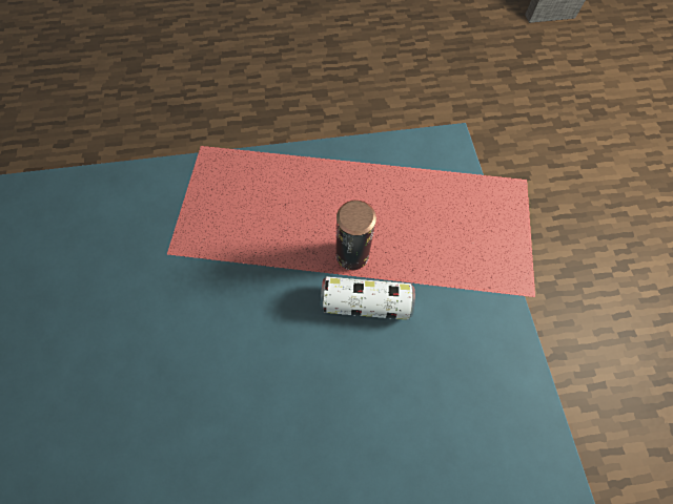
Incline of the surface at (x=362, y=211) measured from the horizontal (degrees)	0
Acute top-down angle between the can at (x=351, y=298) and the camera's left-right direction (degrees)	5
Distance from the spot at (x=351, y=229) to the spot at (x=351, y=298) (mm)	107
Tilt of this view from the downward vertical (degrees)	24
